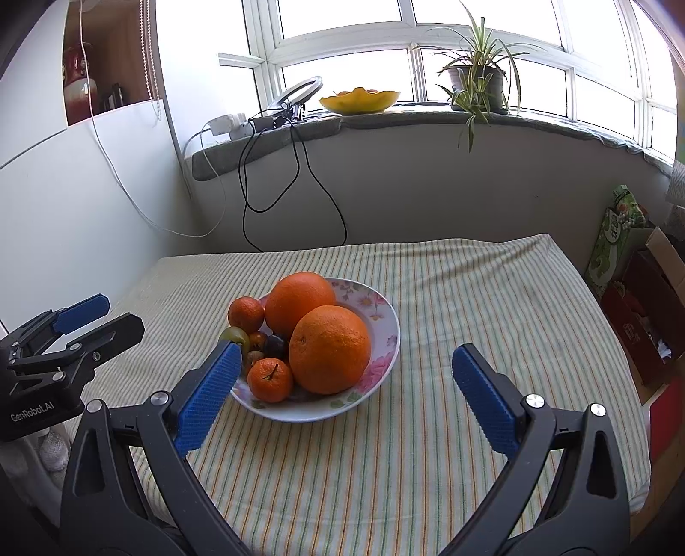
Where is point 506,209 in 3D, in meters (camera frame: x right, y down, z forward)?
(0.386, -0.146, 0.532)

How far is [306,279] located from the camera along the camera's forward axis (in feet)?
0.845

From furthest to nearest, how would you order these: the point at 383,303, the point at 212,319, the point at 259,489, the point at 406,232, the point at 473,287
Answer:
the point at 406,232 → the point at 212,319 → the point at 473,287 → the point at 383,303 → the point at 259,489

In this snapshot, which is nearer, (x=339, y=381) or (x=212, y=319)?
(x=339, y=381)

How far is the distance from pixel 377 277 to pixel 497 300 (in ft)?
0.522

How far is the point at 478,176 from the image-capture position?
0.502 meters

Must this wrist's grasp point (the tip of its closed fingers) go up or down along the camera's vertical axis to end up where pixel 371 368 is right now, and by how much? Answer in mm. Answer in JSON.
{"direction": "down", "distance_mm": 47}

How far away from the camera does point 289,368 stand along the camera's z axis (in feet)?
0.662

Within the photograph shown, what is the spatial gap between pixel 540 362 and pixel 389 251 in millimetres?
262

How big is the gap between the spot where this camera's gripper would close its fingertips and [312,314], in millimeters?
84

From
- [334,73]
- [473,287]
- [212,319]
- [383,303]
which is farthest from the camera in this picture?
[334,73]

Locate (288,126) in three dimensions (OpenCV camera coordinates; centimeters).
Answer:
(-12.4, -32.1, 51.7)

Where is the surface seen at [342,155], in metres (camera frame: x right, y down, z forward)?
(-0.005, -0.247, 0.531)

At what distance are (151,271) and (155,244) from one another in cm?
9.2

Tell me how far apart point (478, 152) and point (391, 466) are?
568mm

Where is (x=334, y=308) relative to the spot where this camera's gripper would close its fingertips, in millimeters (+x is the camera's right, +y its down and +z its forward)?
(-9, -6, 82)

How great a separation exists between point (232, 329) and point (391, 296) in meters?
0.186

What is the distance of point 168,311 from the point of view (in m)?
0.359

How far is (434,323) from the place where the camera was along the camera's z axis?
271 mm

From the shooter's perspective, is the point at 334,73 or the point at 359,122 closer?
the point at 359,122

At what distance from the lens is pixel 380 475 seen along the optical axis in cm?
15.2

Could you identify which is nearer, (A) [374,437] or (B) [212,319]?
(A) [374,437]

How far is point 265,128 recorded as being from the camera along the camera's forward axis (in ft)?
1.955

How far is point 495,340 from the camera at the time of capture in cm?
23.3

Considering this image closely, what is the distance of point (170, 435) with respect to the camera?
0.051 metres

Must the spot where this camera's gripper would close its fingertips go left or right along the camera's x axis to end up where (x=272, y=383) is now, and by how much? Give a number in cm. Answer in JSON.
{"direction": "left", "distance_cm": 5.6}

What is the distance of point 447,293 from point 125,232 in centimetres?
64.6
